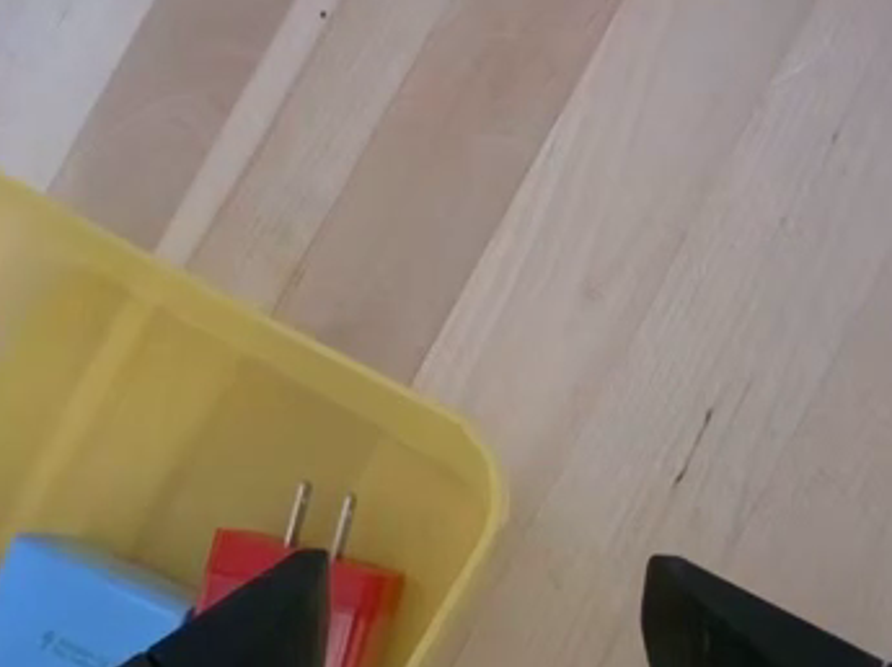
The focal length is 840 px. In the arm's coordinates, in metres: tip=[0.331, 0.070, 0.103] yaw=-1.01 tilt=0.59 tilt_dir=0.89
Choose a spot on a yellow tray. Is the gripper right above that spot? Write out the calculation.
Yellow tray: at (91, 386)
Where the gripper would land: (538, 602)
Offset right in the image ≈ -0.132 m
Offset up in the image ≈ 0.065 m
Image right, in the arm's axes = (cos(yaw), sin(yaw)) = (cos(-1.01), sin(-1.01)) = (0.532, -0.847)
Image up, in the arm's axes = (-sin(yaw), cos(yaw)) = (0.847, 0.532)
Move = offset right × image right + offset up × image up = -0.132 × (0.532, -0.847) + 0.065 × (0.847, 0.532) = (-0.015, 0.146) m
Goal = tip + move = (0.331, 0.070) + (-0.015, 0.146) = (0.316, 0.216) m
Length of the move = √((-0.015)² + 0.146²) = 0.147 m
Lined up (within 0.02 m)? 0.147 ≥ 0.02, so no
